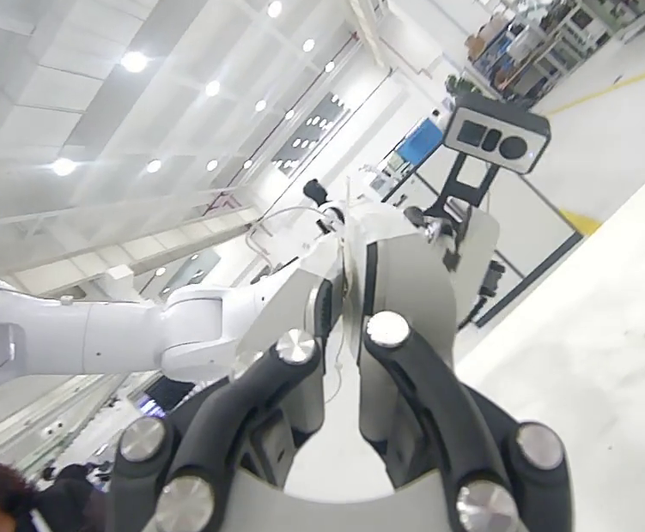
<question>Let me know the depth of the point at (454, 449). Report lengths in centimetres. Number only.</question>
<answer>7</answer>
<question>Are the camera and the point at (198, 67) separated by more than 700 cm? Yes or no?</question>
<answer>no</answer>
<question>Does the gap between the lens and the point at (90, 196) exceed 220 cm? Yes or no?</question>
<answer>yes</answer>
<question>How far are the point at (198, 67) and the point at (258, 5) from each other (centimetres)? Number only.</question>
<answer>97</answer>
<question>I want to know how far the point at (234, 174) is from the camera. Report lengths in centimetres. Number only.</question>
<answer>647</answer>
